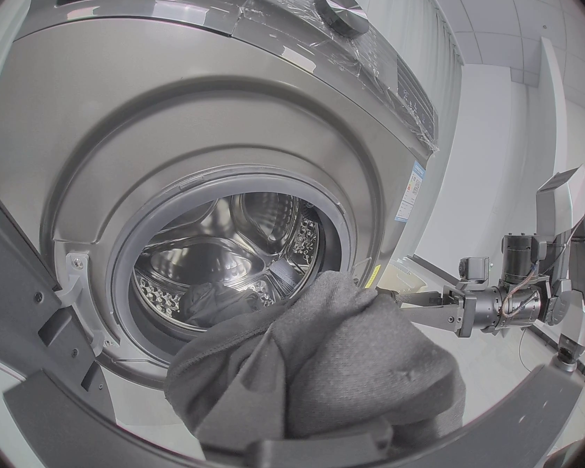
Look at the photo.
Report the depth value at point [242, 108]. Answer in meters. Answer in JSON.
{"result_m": 0.121}
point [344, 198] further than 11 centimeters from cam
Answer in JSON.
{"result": true}
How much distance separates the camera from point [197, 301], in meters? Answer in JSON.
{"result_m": 0.382}
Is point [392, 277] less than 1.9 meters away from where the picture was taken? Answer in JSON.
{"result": true}
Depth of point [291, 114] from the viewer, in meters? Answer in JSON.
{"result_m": 0.141}
